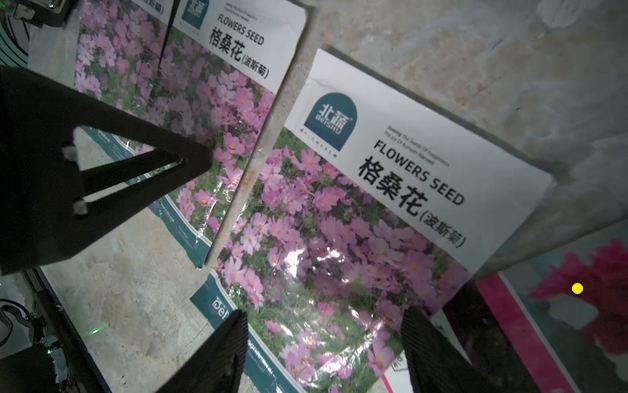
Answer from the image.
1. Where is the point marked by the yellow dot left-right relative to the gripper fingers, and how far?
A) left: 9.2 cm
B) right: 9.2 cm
B
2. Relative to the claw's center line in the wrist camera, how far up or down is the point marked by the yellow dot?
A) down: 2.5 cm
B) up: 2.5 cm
B
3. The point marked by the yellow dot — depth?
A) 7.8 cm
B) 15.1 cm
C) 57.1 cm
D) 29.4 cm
A
